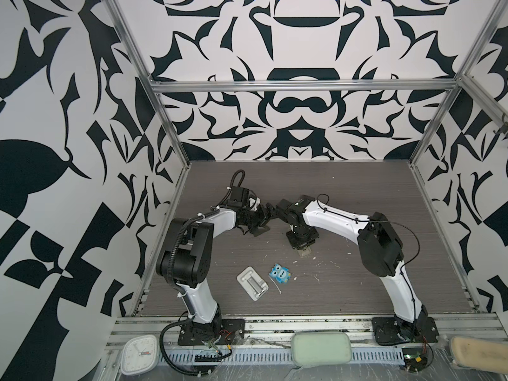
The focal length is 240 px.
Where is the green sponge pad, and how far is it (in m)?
(307, 349), 0.689 m
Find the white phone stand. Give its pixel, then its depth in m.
(253, 283), 0.829 m
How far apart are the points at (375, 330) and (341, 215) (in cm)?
42.5
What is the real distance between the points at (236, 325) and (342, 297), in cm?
35.8
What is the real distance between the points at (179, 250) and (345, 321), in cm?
58.5
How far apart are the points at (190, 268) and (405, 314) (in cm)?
55.1
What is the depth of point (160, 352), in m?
0.680
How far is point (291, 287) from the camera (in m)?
0.844
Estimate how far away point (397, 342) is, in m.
0.731
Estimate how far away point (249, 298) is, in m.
0.818
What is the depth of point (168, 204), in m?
1.121
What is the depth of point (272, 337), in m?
0.742
